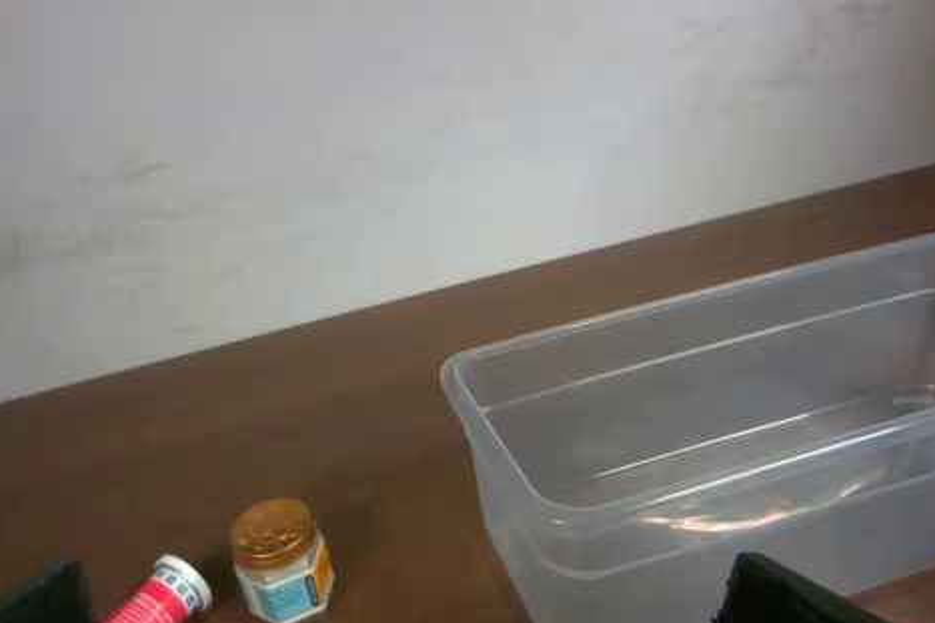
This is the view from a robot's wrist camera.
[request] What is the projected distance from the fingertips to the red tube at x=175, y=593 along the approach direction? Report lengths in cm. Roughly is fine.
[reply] approx. 16 centimeters
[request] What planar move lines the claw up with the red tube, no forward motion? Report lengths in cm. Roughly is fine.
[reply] left by 11 centimeters and down by 16 centimeters
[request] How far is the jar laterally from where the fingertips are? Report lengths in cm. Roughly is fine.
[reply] left by 6 centimeters
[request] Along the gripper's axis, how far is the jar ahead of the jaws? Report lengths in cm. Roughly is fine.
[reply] approx. 16 centimeters
